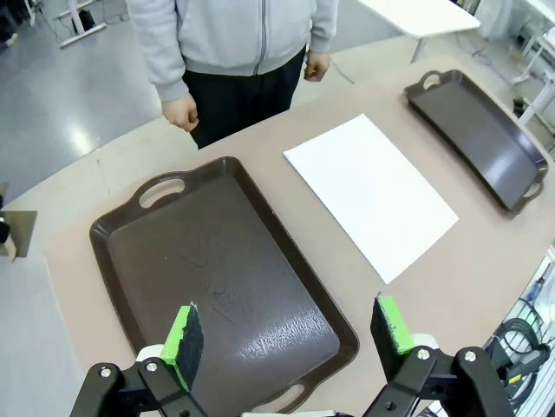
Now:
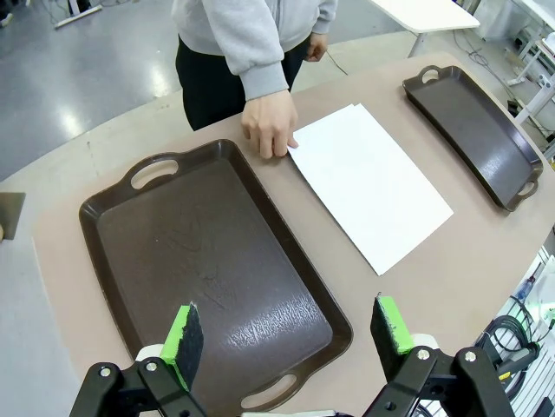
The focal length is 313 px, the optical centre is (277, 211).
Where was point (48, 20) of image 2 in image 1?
[53, 39]
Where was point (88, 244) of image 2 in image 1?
[99, 263]
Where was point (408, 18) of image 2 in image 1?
[407, 23]
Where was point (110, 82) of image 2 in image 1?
[117, 100]
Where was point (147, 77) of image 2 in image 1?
[154, 94]
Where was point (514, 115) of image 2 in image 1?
[519, 115]
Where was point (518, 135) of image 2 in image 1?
[522, 135]
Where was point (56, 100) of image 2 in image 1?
[65, 118]
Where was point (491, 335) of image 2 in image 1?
[501, 339]
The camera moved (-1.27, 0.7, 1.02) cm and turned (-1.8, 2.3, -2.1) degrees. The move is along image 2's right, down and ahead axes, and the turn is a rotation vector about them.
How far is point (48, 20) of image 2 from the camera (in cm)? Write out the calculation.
In image 1: (53, 39)
Lens distortion: too large to triangulate
Depth by eye: about 209.8 cm
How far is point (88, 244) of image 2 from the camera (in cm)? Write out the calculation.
In image 1: (99, 263)
Lens distortion: too large to triangulate
Depth by eye: about 41.5 cm
